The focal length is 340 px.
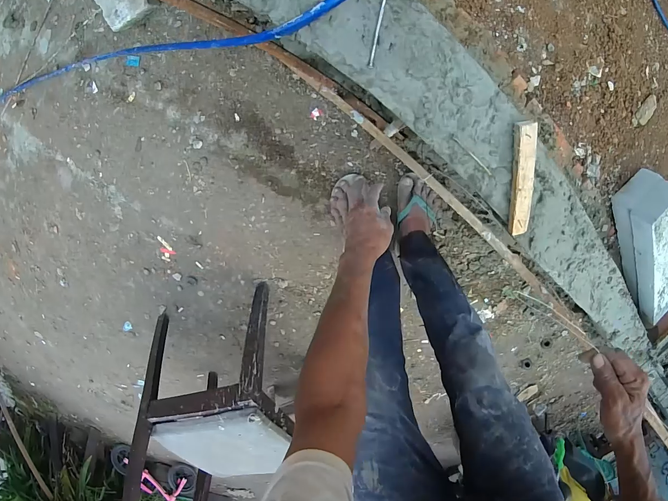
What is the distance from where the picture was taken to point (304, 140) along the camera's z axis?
0.80 meters

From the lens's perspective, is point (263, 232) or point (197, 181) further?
point (263, 232)

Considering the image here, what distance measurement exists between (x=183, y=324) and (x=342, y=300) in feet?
3.13

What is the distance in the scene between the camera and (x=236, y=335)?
121.0 cm

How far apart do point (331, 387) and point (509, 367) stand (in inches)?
54.64

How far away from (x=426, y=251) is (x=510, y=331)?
73.4 centimetres

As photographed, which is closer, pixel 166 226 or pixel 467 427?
pixel 467 427

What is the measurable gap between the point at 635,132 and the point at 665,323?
31.53 inches

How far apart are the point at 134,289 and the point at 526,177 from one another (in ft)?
3.99

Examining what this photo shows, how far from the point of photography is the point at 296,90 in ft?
2.37

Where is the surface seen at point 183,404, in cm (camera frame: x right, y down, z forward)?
(-43.0, 40.7, 78.4)

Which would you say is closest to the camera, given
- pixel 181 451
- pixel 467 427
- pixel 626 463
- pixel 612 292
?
pixel 626 463

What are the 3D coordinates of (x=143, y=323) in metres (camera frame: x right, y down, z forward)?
(-0.772, 0.281, 1.167)

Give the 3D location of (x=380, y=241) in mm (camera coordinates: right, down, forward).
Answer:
(73, -15, 528)

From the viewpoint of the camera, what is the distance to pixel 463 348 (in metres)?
0.54

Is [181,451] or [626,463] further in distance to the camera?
[181,451]

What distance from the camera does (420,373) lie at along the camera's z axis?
1.37 metres

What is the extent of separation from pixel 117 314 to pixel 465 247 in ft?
4.33

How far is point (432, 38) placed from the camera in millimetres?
343

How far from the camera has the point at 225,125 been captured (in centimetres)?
76.3

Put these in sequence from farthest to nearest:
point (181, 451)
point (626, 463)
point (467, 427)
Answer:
point (181, 451), point (467, 427), point (626, 463)

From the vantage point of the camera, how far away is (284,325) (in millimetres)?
1162

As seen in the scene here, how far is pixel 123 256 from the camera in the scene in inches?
38.46
